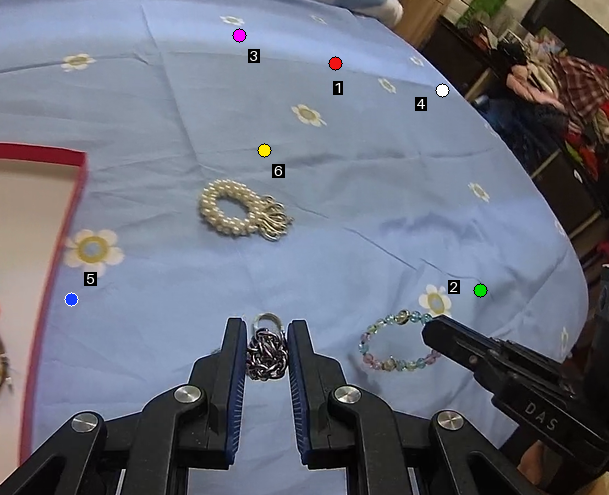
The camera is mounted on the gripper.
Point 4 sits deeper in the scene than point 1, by 8.1 inches.
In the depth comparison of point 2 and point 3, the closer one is point 2.
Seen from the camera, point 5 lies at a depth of 7.8 inches.
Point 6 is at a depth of 14.7 inches.
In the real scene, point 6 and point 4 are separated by 27.8 inches, point to point.
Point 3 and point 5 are 21.3 inches apart.
